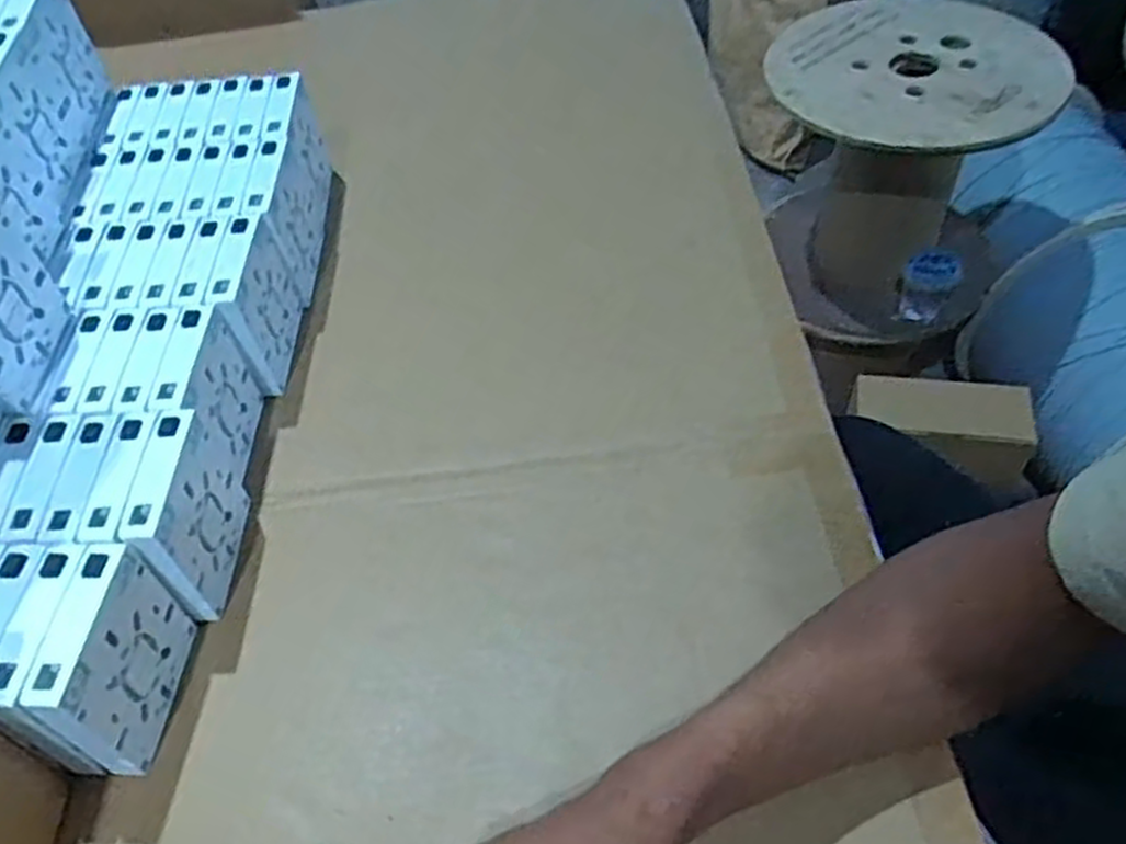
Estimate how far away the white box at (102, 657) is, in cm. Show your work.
Edge pixels: (139, 557), (56, 743)
Actual size ~ 10.1 cm
Size in the image = sqrt((139 - 56)**2 + (743 - 557)**2) = 204 px
Focal length ~ 880 px
Depth = focal length * actual size / size in the image = 880 * 10.1 / 204 = 43.6 cm
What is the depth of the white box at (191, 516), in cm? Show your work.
Edge pixels: (161, 412), (212, 620)
Actual size ~ 11.9 cm
Size in the image = sqrt((212 - 161)**2 + (620 - 412)**2) = 214 px
Depth = focal length * actual size / size in the image = 880 * 11.9 / 214 = 48.9 cm
